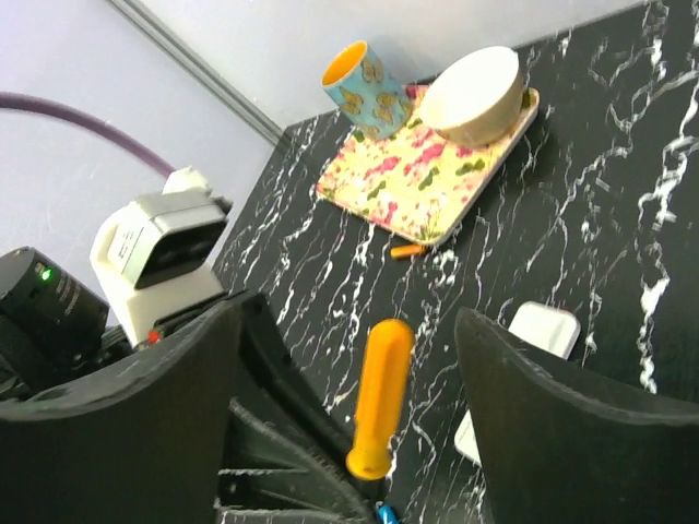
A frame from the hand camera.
Which edge of the photo, right or left, is the white remote control nearer to? Return JSON. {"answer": "right"}
Which half of the picture would contain the white remote control, right or left, after a flip that keeps the top and bottom edges where they are? Return JSON. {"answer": "left"}
